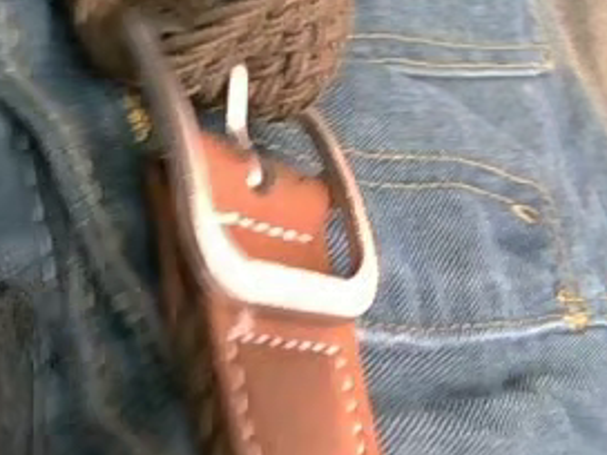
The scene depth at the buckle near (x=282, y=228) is 11.1 centimetres.
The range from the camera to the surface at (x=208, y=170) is 10.4 centimetres.
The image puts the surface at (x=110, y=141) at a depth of 11.1 centimetres.
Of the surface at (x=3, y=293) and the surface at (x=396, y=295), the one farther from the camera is the surface at (x=396, y=295).
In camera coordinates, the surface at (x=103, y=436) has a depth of 9.8 centimetres.
